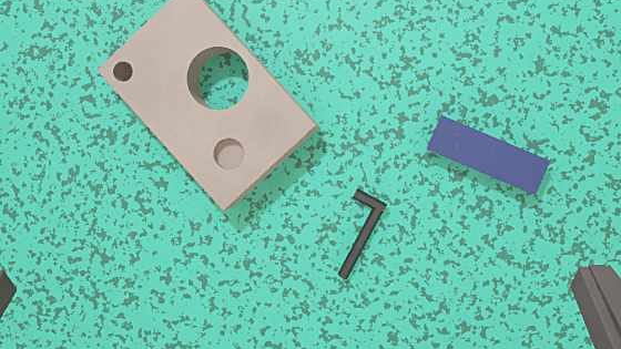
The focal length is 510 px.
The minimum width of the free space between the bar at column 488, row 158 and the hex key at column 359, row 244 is 1.6 inches.
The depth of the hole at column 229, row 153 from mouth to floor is 0.2 inches.
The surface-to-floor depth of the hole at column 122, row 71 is 0.5 inches.
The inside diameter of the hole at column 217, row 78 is 1.4 inches.
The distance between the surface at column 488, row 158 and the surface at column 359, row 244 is 3.5 inches.
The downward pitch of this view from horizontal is 81 degrees.
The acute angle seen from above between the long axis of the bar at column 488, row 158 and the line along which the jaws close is 23 degrees.
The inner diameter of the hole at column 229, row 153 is 0.7 inches.
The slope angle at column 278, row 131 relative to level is 0 degrees.
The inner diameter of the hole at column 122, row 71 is 0.5 inches.
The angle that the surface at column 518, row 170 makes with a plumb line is 90 degrees.
